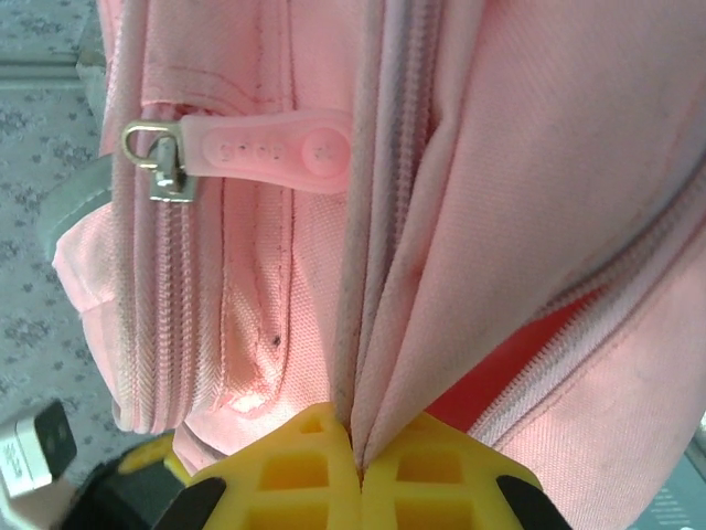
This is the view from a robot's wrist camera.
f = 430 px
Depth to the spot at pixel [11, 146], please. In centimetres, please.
Somewhere near 58.8 centimetres.
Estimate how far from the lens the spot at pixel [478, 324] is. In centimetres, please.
7.4 centimetres.
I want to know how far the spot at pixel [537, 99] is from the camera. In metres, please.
Estimated at 0.071 metres.
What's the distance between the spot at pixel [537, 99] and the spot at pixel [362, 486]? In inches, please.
The distance is about 2.6 inches.
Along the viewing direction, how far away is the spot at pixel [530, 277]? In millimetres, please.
Close to 76 millimetres.
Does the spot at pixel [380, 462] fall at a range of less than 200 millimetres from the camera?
yep
